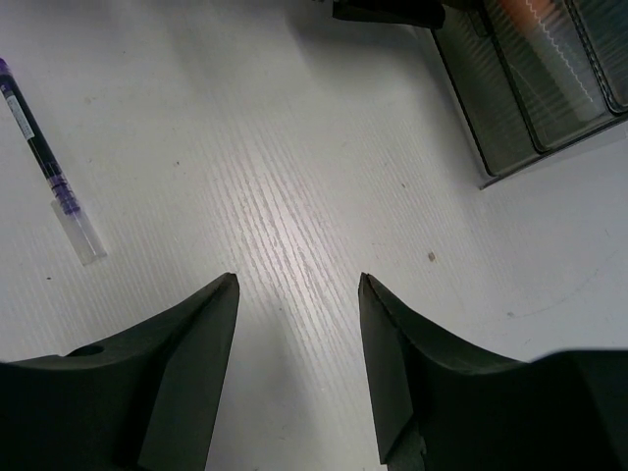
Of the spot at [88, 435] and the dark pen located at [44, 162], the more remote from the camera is the dark pen located at [44, 162].
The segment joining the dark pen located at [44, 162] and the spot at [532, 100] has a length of 300mm.
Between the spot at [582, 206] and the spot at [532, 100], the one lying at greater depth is the spot at [582, 206].
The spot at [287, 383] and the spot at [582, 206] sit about 271mm from each other.
